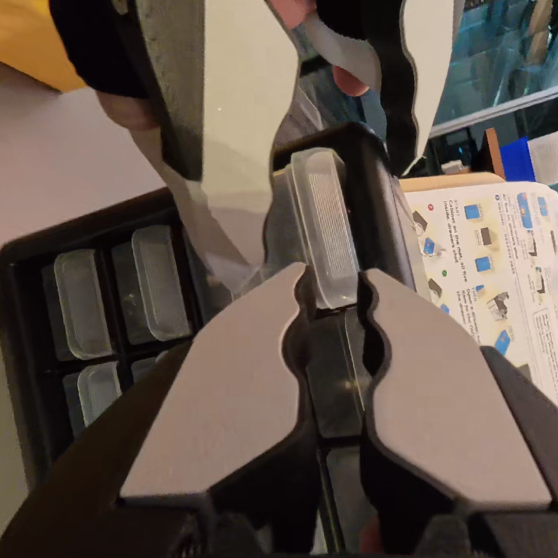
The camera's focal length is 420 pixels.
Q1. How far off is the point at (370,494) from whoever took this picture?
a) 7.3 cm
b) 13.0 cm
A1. a

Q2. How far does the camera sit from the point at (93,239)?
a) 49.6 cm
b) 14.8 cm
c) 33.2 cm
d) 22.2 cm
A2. d

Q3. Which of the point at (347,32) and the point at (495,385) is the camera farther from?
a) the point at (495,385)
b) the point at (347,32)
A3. b

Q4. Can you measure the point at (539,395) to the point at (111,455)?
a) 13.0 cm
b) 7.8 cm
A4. b

